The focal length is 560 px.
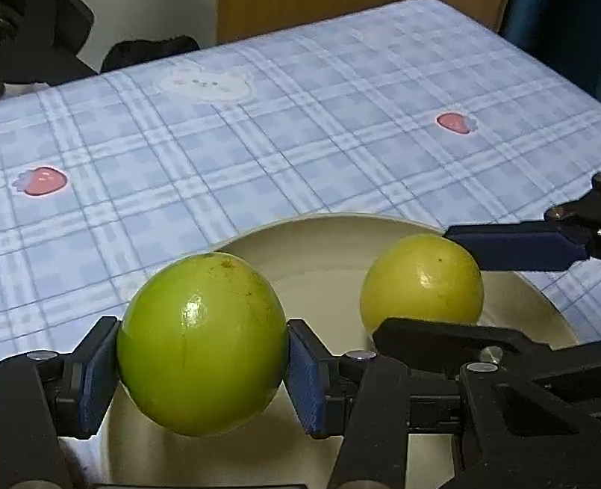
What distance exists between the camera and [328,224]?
256 mm

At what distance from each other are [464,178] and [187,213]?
0.558 ft

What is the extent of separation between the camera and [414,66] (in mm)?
427

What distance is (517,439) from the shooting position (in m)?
0.075

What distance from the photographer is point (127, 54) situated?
3.728 ft

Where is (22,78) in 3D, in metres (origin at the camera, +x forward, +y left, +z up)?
(0.894, 0.497, 0.297)

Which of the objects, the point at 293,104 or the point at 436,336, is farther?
the point at 293,104

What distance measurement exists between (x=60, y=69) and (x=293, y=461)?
0.912 metres

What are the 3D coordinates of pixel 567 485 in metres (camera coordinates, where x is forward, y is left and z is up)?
(0.064, -0.036, -0.032)

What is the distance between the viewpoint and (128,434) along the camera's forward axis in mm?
179

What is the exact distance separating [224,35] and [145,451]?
488 mm

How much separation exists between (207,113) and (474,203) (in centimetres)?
17.5

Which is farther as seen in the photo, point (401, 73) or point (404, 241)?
point (401, 73)

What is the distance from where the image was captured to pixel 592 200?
19.3 centimetres

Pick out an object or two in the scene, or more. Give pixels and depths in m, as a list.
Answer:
- green apple [201, 354]: 0.123 m
- beige plate [304, 247]: 0.253 m

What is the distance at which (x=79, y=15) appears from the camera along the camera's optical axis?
886mm

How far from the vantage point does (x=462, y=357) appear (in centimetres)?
16.6

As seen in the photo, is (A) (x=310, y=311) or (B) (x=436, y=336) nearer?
(B) (x=436, y=336)
